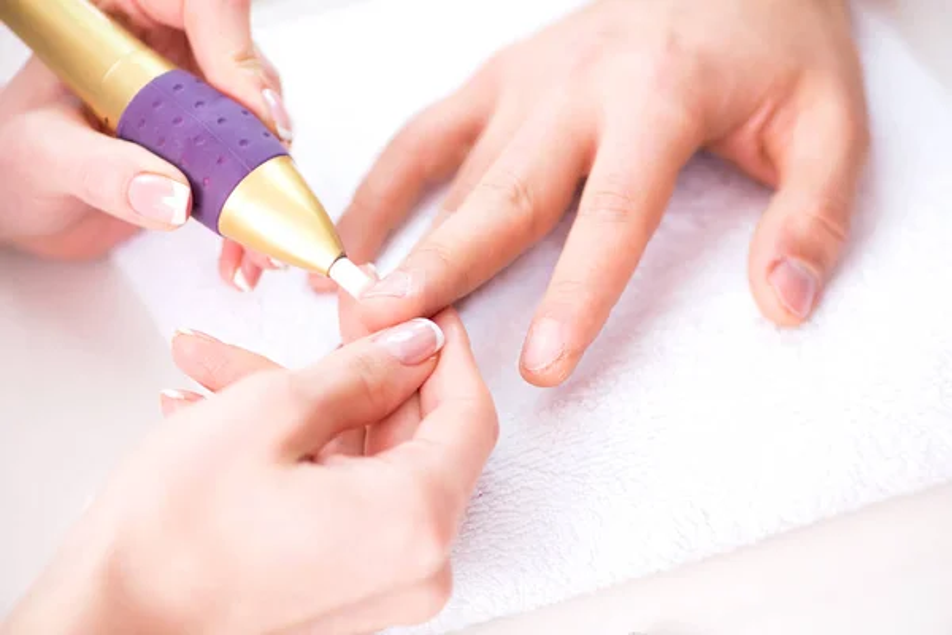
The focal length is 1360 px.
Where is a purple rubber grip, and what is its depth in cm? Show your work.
Position in the image: (199, 137)
Edges: (140, 91), (246, 175)
Size in the image = sqrt((246 - 140)^2 + (175 - 91)^2) = 135 px
True size ≈ 3.5 cm
Distance from the camera = focal length * true size / size in the image = 1360 * 3.5 / 135 = 35.3 cm
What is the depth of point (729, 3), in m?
0.420
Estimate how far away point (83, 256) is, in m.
0.424
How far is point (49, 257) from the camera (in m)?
0.420
